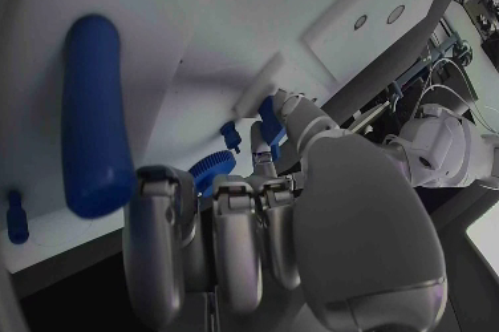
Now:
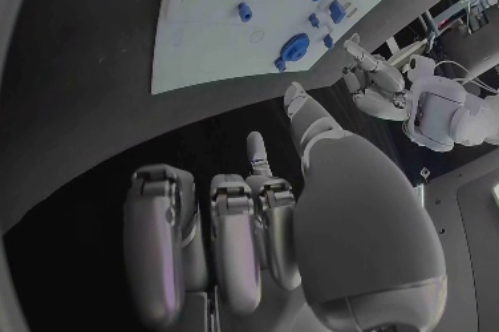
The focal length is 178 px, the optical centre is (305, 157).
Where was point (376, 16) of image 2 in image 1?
[342, 97]
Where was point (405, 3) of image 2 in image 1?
[379, 75]
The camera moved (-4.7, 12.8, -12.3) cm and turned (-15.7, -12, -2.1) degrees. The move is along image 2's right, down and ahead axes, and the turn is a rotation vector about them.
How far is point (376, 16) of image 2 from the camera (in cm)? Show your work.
Same point in image 1: (342, 97)
Lens distortion: too large to triangulate
Depth ~ 39.9 cm
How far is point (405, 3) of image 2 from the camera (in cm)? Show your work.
Same point in image 1: (379, 75)
Lens distortion: too large to triangulate
Depth ~ 39.7 cm
